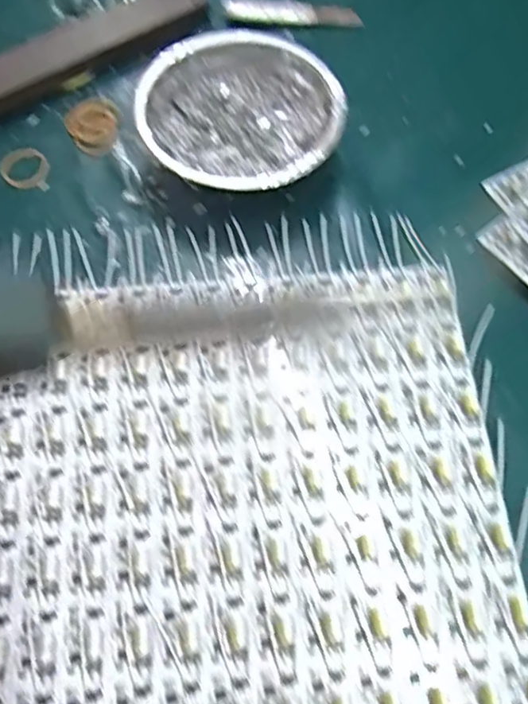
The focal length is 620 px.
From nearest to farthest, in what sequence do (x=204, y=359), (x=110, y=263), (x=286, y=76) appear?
(x=204, y=359)
(x=110, y=263)
(x=286, y=76)

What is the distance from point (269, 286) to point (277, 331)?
0.178 feet

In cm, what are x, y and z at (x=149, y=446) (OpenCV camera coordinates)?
(-6.2, 5.1, 33.2)

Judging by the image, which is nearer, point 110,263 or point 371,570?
point 371,570

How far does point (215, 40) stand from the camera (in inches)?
16.48

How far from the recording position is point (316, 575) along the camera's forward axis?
30.9cm

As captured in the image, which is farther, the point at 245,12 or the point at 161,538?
the point at 245,12

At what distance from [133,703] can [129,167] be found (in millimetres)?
317

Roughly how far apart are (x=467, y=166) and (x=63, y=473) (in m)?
0.322

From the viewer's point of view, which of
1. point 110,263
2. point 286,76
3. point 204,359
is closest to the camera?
point 204,359

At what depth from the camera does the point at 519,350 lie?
364mm

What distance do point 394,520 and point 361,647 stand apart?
0.062 meters

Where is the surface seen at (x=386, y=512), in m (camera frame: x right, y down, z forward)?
(0.063, 0.082, 0.323)

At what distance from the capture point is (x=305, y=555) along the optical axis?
313 mm

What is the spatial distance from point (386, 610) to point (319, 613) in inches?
1.29

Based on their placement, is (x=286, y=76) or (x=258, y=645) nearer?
(x=258, y=645)

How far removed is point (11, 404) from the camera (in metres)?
0.336

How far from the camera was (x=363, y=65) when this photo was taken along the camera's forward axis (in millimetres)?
458

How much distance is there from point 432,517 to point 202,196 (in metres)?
0.233

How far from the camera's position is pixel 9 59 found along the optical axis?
433 mm

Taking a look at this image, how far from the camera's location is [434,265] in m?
0.387

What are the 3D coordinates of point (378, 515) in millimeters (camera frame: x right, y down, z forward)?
(59, 84, 323)

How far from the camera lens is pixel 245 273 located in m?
0.397
